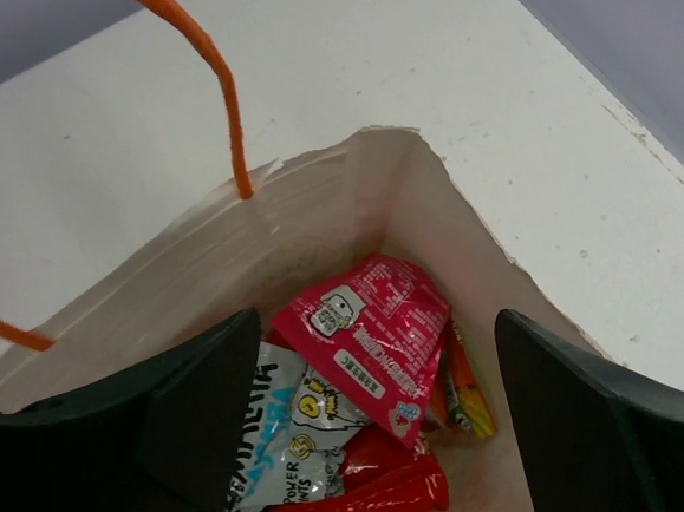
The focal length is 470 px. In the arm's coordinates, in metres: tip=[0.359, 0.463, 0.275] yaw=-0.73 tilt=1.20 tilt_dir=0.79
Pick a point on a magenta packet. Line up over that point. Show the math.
Magenta packet: pixel (372, 333)
Going straight down, the gripper lands at: (358, 355)
Gap right in the image ≈ 0.007 m
Gap up in the image ≈ 0.012 m
Image right, in the arm's axes = (cos(yaw), sin(yaw)) = (cos(-0.73), sin(-0.73)) = (0.745, -0.667)
Image up, in the arm's axes = (-sin(yaw), cos(yaw)) = (0.667, 0.745)
Move = gap right × image right + gap up × image up = 0.007 × (0.745, -0.667) + 0.012 × (0.667, 0.745) = (0.013, 0.004) m
Target = tip + move = (0.359, 0.463) + (0.013, 0.004) = (0.372, 0.467) m
Length of the move = √(0.013² + 0.004²) = 0.014 m
Lined up before moving (within 0.02 m)? 0.014 < 0.02, so yes
